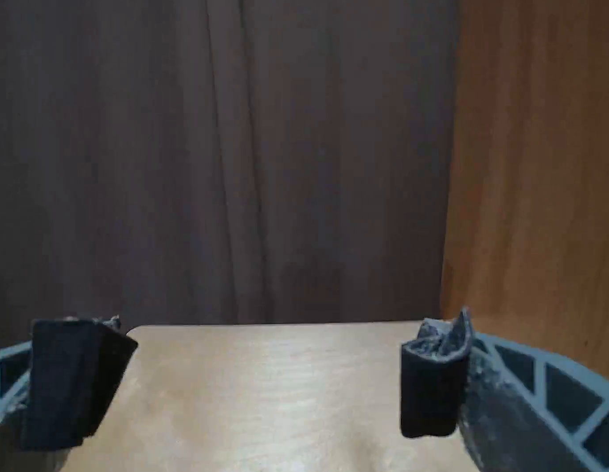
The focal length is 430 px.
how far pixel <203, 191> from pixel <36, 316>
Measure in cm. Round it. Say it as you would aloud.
sixty-four centimetres
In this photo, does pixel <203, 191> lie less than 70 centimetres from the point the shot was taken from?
no
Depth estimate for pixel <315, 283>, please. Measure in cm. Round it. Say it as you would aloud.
one hundred nine centimetres
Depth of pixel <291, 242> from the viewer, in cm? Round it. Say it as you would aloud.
one hundred four centimetres
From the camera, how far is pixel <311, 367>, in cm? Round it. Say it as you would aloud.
forty-three centimetres
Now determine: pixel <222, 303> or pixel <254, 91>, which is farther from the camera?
pixel <222, 303>
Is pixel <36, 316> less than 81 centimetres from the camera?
no
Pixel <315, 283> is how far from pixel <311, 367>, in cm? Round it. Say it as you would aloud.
sixty-six centimetres
